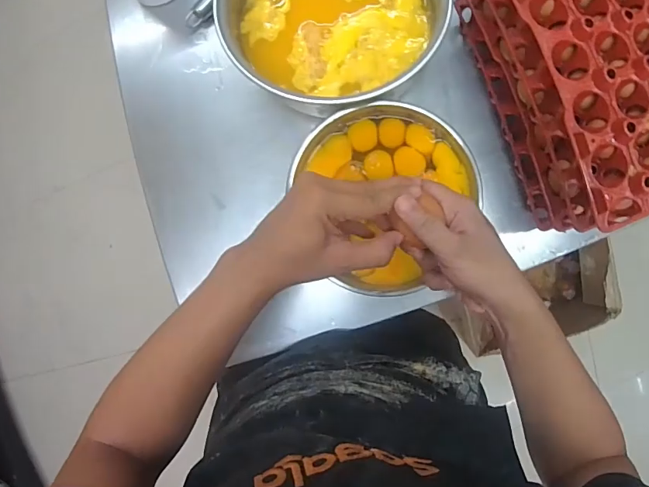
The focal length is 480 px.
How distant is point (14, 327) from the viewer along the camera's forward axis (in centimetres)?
166.7

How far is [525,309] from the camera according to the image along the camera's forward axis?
36.1cm

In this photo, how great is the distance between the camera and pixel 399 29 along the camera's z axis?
0.481 meters

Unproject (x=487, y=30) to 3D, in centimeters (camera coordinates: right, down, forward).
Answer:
(16.6, -21.7, 43.2)

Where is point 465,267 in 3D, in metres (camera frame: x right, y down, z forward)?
(0.110, 0.019, 0.362)

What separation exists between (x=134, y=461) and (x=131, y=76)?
1.534 ft

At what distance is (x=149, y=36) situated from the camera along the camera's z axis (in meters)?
0.562

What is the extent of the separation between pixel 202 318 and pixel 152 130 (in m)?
0.312

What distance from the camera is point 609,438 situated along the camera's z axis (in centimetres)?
34.3

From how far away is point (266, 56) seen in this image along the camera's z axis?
1.606ft

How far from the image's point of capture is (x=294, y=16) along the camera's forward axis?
0.488m

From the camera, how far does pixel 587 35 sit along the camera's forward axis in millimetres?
329

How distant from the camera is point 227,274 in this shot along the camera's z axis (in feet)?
1.191

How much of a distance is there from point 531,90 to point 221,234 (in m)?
0.378

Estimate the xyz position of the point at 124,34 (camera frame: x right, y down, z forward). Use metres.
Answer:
(-0.280, -0.281, 0.570)

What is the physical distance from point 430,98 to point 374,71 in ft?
0.311
